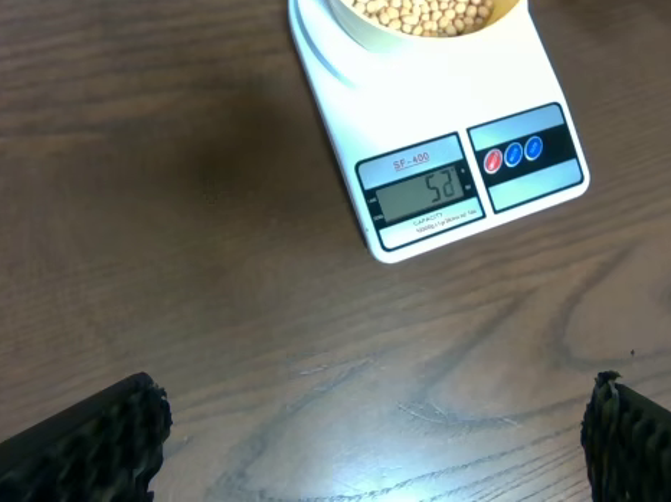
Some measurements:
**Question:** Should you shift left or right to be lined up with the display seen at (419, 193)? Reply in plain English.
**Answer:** Relative to my fingers, the display seen at (419, 193) is on my right.

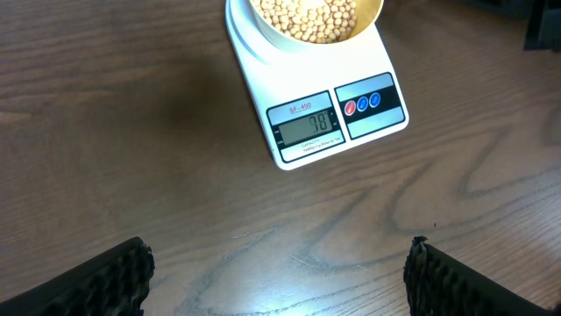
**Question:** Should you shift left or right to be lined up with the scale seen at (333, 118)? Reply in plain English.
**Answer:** Relative to my fingers, the scale seen at (333, 118) is on my right.

